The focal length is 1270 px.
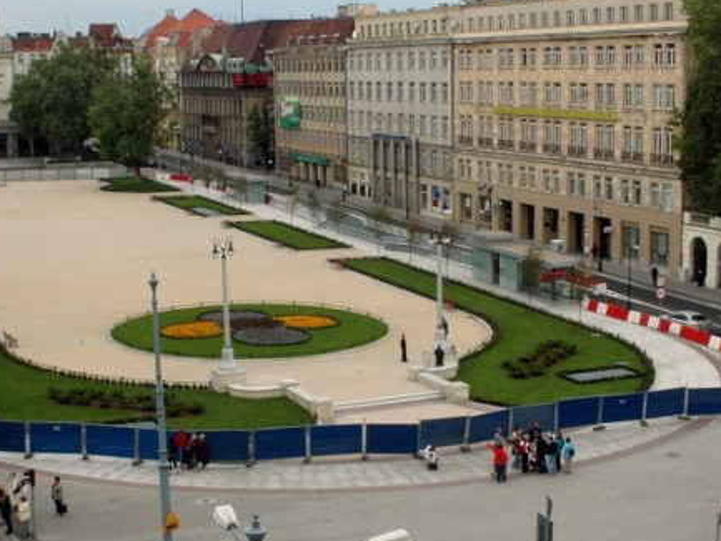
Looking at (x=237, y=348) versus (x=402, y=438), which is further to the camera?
(x=237, y=348)

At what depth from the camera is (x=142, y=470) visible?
38.7 m

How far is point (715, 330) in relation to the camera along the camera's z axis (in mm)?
60017

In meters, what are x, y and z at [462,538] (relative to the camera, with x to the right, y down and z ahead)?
(2.62, 6.91, 32.49)

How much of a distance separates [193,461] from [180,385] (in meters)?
9.66

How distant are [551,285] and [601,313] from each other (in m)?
3.82

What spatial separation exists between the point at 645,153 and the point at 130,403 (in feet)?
144

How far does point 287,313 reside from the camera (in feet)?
205

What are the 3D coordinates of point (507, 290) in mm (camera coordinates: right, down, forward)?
(8010, 1106, 69499)

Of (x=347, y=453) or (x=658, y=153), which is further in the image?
(x=658, y=153)

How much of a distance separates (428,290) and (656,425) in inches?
1050

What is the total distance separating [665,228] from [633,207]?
3320mm

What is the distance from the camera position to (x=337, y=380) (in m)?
49.2

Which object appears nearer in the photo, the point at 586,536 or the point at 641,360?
the point at 586,536

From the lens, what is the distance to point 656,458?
130 ft

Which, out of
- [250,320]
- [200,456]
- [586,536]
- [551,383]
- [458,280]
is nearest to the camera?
[586,536]

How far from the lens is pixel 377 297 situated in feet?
223

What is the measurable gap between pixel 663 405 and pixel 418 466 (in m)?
10.4

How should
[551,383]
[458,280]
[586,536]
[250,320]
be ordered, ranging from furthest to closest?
[458,280], [250,320], [551,383], [586,536]

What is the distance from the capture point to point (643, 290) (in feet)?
239

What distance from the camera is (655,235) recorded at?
78.8 meters

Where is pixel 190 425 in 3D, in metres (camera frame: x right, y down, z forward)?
(-5.79, 5.28, 43.01)

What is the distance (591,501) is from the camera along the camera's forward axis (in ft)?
117
